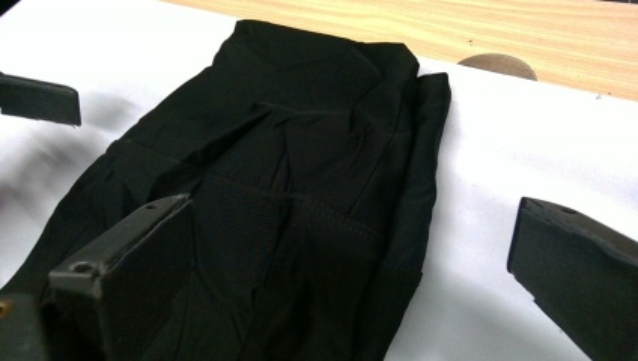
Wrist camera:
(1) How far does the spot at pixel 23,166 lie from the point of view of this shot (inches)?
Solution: That's 9.6 in.
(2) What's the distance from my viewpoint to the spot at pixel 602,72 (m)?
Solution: Depth: 0.180 m.
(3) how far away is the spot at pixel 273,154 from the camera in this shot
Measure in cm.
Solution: The spot at pixel 273,154 sits about 16.1 cm away.
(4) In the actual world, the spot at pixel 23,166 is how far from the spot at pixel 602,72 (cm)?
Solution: Close to 38.7 cm.
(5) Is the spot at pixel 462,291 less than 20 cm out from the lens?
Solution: Yes
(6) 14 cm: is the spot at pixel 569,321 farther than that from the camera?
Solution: No
